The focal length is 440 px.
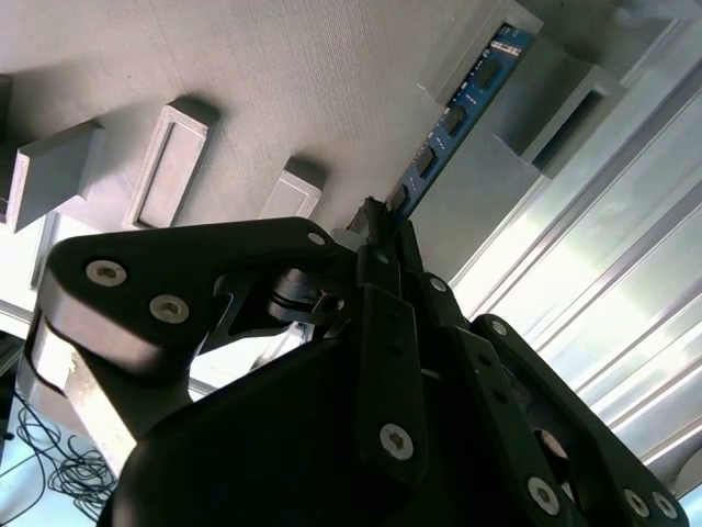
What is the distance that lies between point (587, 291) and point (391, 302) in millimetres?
150

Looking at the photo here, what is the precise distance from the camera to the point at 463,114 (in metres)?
0.137

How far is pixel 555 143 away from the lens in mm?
146

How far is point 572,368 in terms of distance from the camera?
233mm

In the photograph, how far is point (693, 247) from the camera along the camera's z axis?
19.4cm

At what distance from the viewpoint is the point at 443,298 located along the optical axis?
0.122 meters

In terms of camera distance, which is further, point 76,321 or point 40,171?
point 40,171

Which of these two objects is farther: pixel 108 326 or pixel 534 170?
pixel 534 170

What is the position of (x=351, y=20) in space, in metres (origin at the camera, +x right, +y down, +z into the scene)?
(0.001, -0.082, 0.148)

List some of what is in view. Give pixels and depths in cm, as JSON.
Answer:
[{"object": "slotted holder block", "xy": [514, 22], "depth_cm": 12.6}]

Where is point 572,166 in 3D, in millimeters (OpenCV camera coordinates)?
(91, -38, 177)

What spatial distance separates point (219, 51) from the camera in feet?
0.505

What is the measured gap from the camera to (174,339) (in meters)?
0.071

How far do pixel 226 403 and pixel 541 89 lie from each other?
150 millimetres

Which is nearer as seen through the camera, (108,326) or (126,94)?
(108,326)

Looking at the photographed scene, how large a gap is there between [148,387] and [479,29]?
0.131 metres

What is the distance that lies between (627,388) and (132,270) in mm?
261

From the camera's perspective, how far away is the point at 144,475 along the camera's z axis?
0.053 m
